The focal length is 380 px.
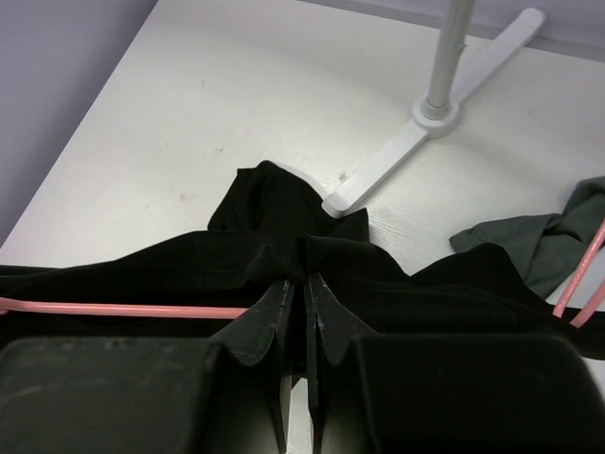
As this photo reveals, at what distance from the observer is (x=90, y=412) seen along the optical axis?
30mm

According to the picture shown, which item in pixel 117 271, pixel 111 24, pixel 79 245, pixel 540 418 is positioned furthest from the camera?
pixel 111 24

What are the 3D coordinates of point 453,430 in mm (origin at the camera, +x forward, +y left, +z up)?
(29, -12, -16)

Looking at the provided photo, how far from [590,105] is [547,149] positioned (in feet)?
0.249

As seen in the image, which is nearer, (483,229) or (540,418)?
(540,418)

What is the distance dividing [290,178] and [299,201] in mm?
36

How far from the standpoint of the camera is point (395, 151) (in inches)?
18.58

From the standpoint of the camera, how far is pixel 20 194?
25.28 inches

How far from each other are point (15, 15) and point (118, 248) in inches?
14.67

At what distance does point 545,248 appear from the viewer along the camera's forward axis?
38.9cm

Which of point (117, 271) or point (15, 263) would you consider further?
point (15, 263)

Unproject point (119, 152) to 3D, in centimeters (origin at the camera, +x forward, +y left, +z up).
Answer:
(61.0, 29.9, 12.2)

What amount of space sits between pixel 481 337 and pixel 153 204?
582 mm

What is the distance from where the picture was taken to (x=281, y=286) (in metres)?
0.125

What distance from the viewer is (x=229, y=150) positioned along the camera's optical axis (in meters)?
0.557

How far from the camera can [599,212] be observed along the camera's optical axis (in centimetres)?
38.7

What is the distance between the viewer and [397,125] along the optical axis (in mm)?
504

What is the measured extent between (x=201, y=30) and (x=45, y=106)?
295 mm

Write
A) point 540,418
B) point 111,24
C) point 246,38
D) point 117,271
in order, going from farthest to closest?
point 111,24 → point 246,38 → point 117,271 → point 540,418

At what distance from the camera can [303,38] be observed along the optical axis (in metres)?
0.586

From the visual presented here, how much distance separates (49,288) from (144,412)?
17.0cm

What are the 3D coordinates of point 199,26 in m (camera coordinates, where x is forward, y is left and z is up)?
(0.651, 0.181, 0.351)

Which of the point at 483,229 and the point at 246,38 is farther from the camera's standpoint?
the point at 246,38
